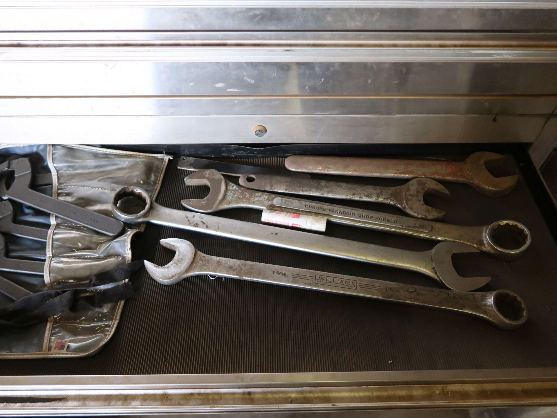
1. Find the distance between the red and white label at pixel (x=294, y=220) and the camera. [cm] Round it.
71
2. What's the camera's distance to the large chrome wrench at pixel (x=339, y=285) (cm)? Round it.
66
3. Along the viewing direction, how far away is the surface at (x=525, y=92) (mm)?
709
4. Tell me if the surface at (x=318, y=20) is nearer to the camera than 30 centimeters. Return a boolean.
False
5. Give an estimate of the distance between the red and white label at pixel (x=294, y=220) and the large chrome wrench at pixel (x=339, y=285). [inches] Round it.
4
